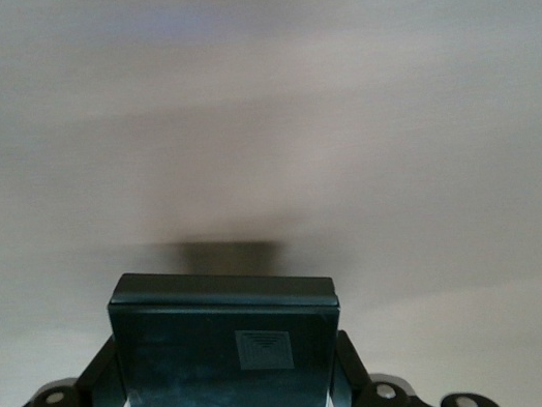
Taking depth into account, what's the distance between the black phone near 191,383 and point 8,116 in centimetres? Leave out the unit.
10.4
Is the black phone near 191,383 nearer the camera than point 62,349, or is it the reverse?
black phone near 191,383
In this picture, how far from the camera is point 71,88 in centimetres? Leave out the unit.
11.9
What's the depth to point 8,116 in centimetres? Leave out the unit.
12.1
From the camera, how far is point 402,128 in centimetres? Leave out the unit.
13.7
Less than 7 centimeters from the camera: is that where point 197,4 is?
No
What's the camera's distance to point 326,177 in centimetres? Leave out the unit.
14.4
